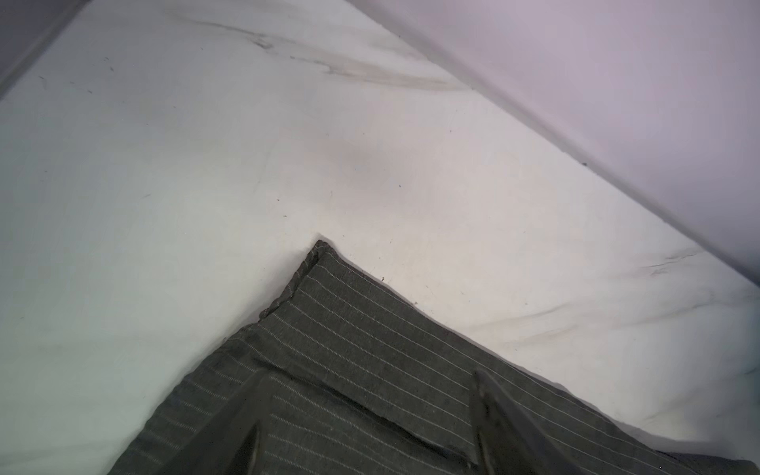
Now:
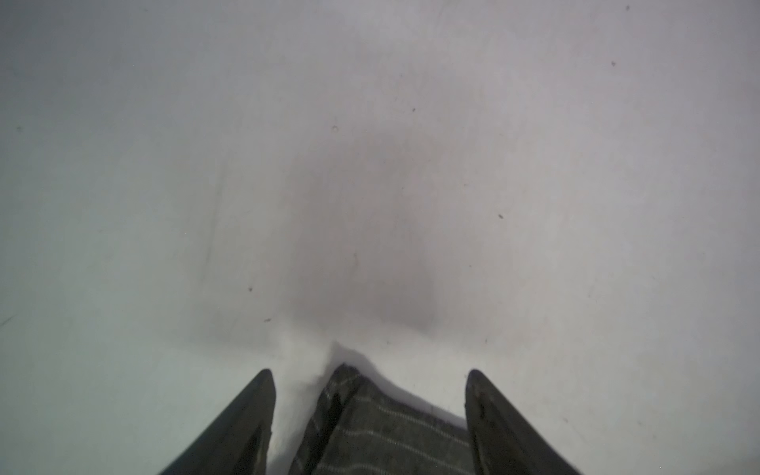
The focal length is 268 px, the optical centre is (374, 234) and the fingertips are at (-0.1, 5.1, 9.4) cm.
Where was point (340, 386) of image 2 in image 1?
[319, 248]
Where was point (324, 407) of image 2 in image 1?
[310, 258]
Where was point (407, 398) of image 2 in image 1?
[350, 261]
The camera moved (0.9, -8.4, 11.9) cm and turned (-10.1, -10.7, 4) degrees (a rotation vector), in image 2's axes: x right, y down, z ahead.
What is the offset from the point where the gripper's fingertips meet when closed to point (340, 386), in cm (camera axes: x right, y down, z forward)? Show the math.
Same point in image 1: (319, 248)
Lens distortion: small
Without the rotation = (319, 248) rotated by (10.1, 10.7, -4) degrees = (369, 203)
Shift in y = 203 − 386 = -183 px
Pixels from centre = 203 − 234 = -31 px
Depth = (focal length × move down − pixels from centre × move ahead) / shift = (268 × (-8.4) − (-31) × 11.9) / (-183) = (-2251.2 − (-368.9)) / (-183) = -1882.3 / (-183) = 10.3 cm
Right of the camera ≈ -1.3 cm
Down from the camera ≈ 5.5 cm
Offset = (right, down, depth) − fingertips = (-1.3, 5.5, 10.3) − (-0.1, 5.1, 9.4) = (-1.2, 0.4, 0.9) cm
Between the fingers? maybe
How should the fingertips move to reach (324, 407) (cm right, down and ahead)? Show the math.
Same point in image 1: (310, 258)
Lens distortion: small
Without the rotation = (310, 258) rotated by (10.1, 10.7, -4) degrees = (361, 213)
Shift in y = 213 − 407 = -194 px
Pixels from centre = 213 − 234 = -21 px
Depth = (focal length × move down − pixels from centre × move ahead) / shift = (268 × (-8.4) − (-21) × 11.9) / (-194) = (-2251.2 − (-249.9)) / (-194) = -2001.3 / (-194) = 10.3 cm
Right of the camera ≈ -1.9 cm
Down from the camera ≈ 6.2 cm
Offset = (right, down, depth) − fingertips = (-1.9, 6.2, 10.3) − (-0.1, 5.1, 9.4) = (-1.8, 1.1, 0.9) cm
Between the fingers? maybe
